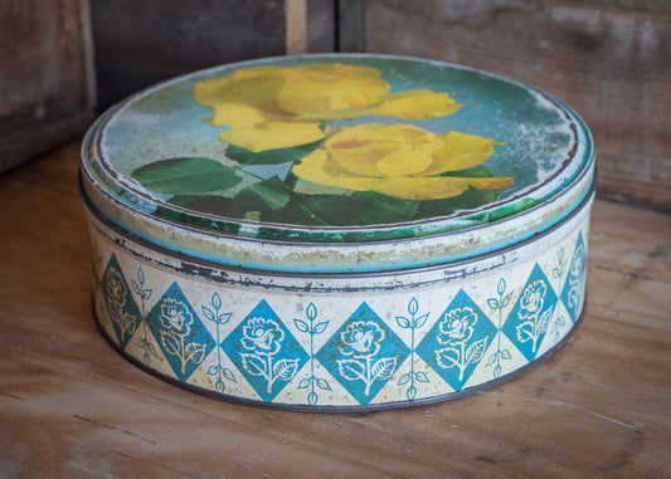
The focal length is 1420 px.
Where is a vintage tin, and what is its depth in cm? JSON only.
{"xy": [339, 231], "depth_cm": 56.7}
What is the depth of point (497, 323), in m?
0.594
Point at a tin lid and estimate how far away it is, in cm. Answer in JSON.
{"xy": [339, 164], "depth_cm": 62.7}
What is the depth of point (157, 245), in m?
0.583
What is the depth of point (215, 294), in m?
0.578
